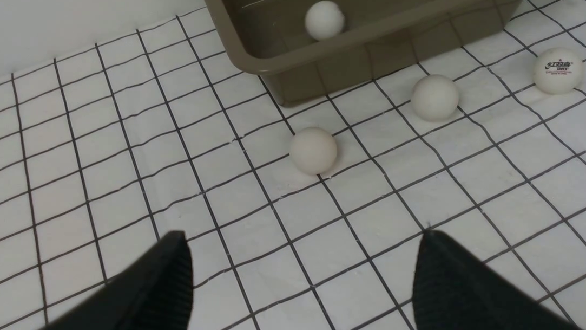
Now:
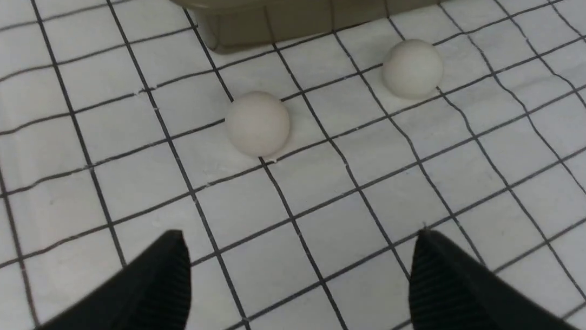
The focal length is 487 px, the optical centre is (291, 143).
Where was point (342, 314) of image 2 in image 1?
[385, 281]
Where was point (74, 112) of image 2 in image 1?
[191, 159]
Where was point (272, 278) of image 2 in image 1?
[330, 258]
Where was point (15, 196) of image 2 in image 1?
[157, 215]
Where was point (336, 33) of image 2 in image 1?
[375, 81]
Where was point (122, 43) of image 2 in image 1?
[220, 110]
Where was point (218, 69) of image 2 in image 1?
[286, 118]
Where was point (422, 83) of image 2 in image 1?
[439, 106]
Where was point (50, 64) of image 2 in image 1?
[174, 129]
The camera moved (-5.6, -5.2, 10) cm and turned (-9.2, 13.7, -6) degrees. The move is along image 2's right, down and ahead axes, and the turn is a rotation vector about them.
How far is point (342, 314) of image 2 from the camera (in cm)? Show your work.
Match in image 1: (385, 281)
Lens distortion: small
Corrected for the turn = (385, 281) rotated by (9.2, -13.7, 6) degrees = (256, 201)
Shift in y = 201 - 314 = -113 px
Pixels from centre = 201 - 143 = 58 px
Depth = (focal length * move down - pixels from centre * move ahead) / shift = (487 * (-5.2) - 58 * 10) / (-113) = (-2532.4 - 580) / (-113) = -3112.4 / (-113) = 27.5 cm
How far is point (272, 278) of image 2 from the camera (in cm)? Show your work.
Match in image 1: (330, 258)
Lens distortion: small
Corrected for the turn = (330, 258) rotated by (9.2, -13.7, 6) degrees = (205, 176)
Shift in y = 176 - 278 = -102 px
Pixels from centre = 176 - 143 = 33 px
Depth = (focal length * move down - pixels from centre * move ahead) / shift = (487 * (-5.2) - 33 * 10) / (-102) = (-2532.4 - 330) / (-102) = -2862.4 / (-102) = 28.1 cm
